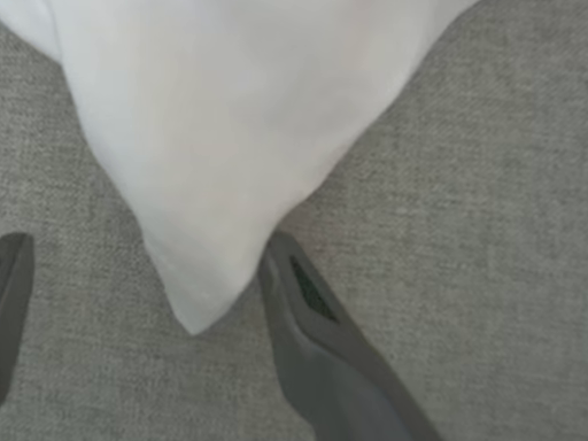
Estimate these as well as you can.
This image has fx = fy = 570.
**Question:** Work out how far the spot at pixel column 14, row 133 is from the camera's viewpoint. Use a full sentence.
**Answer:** From the viewpoint of this photo, the spot at pixel column 14, row 133 is 10.6 cm away.

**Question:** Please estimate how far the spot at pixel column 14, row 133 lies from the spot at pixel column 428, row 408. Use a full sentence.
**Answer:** The actual distance between the spot at pixel column 14, row 133 and the spot at pixel column 428, row 408 is close to 9.6 cm.

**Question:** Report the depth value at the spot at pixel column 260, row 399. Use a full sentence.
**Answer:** Judging by eye, the spot at pixel column 260, row 399 is 11.0 cm from the camera.

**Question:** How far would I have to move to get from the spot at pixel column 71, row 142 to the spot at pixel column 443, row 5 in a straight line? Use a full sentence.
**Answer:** The real-world distance between the spot at pixel column 71, row 142 and the spot at pixel column 443, row 5 is approximately 7.5 cm.

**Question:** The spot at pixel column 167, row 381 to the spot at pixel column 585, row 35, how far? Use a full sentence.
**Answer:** The Euclidean distance from the spot at pixel column 167, row 381 to the spot at pixel column 585, row 35 measures 10.4 cm.

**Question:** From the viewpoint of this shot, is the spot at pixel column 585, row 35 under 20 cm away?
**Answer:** Yes.

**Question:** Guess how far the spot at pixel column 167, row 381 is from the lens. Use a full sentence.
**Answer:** In this image, the depth of the spot at pixel column 167, row 381 is roughly 10.9 cm.

